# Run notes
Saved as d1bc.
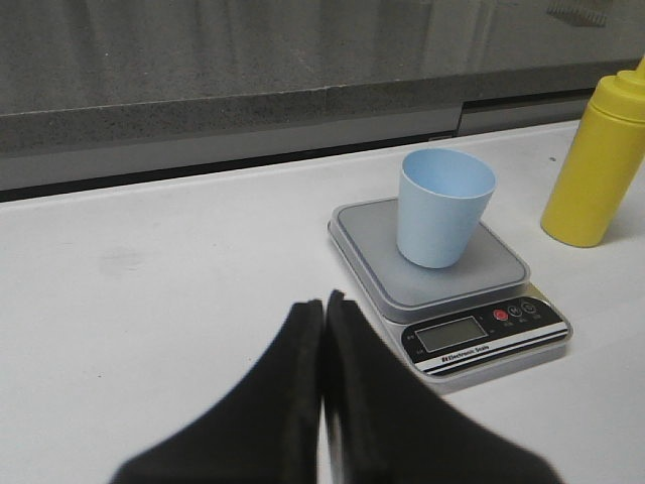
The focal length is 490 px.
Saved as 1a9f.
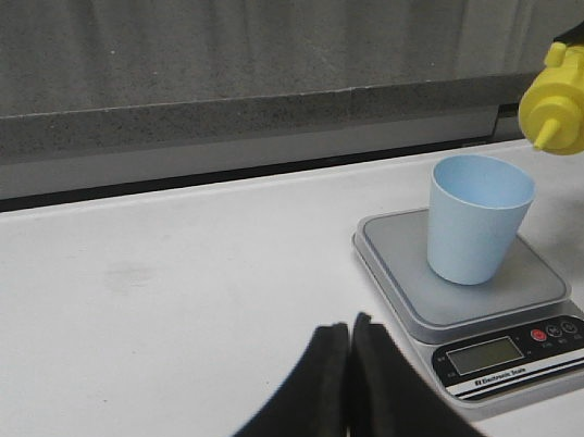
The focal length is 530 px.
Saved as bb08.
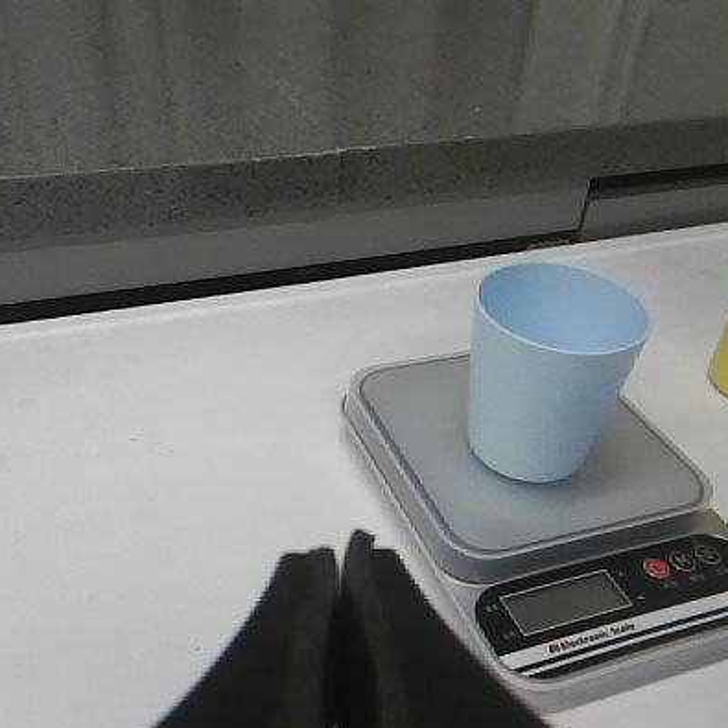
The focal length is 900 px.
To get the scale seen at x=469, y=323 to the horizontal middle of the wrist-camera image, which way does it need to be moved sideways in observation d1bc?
left
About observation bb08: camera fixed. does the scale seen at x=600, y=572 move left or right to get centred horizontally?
left
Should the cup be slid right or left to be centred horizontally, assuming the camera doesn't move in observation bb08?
left
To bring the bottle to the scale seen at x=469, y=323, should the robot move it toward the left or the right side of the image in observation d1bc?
left
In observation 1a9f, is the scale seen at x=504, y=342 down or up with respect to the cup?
down
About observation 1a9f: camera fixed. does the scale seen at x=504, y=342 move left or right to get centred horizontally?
left
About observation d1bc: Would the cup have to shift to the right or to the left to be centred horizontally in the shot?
left
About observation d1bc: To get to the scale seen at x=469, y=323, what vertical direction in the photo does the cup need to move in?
down
